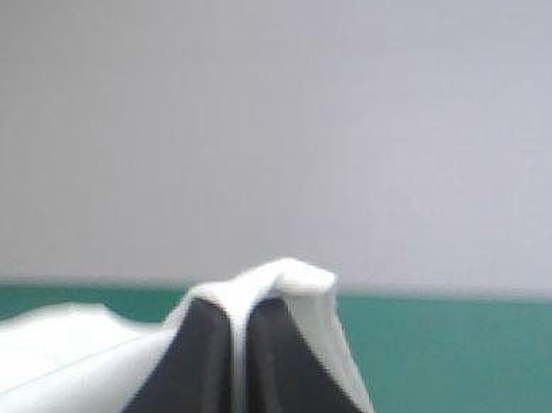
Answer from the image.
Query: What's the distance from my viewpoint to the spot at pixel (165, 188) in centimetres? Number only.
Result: 78.1
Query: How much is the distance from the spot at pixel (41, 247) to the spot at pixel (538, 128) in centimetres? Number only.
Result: 54.2
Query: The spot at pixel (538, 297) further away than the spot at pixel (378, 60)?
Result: no
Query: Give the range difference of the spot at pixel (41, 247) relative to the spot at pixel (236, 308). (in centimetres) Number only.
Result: 63.3
